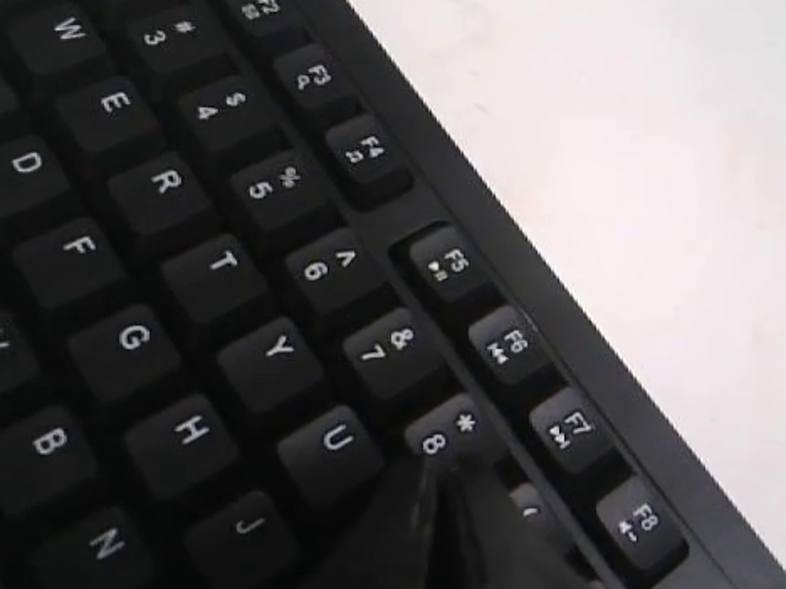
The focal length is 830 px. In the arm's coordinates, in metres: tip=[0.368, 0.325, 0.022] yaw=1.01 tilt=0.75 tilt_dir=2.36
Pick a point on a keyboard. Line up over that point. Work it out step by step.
Keyboard: pixel (205, 276)
Spot straight below the gripper: (414, 568)
Offset right in the image ~ -0.038 m
Offset up in the image ~ 0.048 m
Image right, in the arm's axes = (cos(yaw), sin(yaw)) = (cos(1.01), sin(1.01)) = (0.532, 0.847)
Image up, in the arm's axes = (-sin(yaw), cos(yaw)) = (-0.847, 0.532)
Move = offset right * image right + offset up * image up = -0.038 * (0.532, 0.847) + 0.048 * (-0.847, 0.532) = (-0.061, -0.007) m
Goal = tip + move = (0.368, 0.325) + (-0.061, -0.007) = (0.307, 0.318) m
Distance to move = sqrt((-0.061)**2 + (-0.007)**2) = 0.061 m
Lined up to begin with (within 0.02 m)? 0.061 >= 0.02, so no
